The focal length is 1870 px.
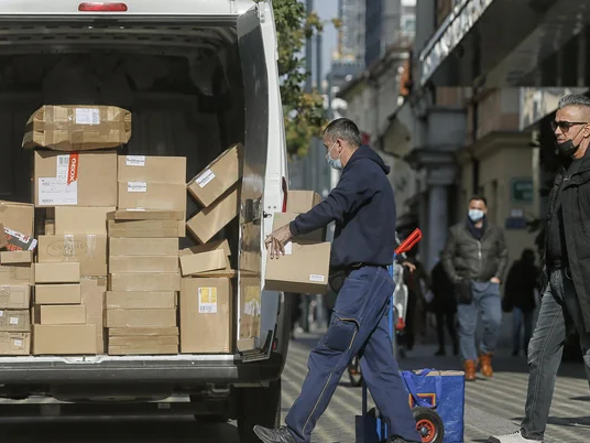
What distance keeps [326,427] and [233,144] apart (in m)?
2.08

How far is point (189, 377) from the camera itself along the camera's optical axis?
9637 mm

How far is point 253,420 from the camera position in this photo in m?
10.3

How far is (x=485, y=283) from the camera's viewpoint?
17647 millimetres

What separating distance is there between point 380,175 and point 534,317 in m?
18.3

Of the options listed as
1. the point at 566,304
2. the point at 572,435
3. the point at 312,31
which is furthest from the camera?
the point at 312,31

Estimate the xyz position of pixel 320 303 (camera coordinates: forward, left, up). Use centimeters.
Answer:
(6142, -85, -269)

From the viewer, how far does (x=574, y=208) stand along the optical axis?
30.1 ft

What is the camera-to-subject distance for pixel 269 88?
965 cm

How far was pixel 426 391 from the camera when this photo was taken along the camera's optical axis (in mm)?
10089

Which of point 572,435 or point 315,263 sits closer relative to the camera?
point 315,263

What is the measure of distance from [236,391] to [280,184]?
1.44 metres

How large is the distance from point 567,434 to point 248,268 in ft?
8.25

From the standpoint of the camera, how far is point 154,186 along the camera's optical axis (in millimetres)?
10418

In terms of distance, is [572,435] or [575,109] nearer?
[575,109]

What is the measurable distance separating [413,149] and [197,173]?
1347 inches

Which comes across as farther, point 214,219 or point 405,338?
point 405,338

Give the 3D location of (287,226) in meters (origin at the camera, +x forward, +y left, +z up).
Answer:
(9.34, 0.04, -0.02)

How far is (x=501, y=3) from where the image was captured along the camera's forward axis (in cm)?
1896

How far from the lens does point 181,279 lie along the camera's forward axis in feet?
33.4

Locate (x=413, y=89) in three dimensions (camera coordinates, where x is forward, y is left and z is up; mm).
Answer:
(48795, -3086, 3430)

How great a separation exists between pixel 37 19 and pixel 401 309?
9.64m

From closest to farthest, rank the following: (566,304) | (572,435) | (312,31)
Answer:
(566,304) < (572,435) < (312,31)
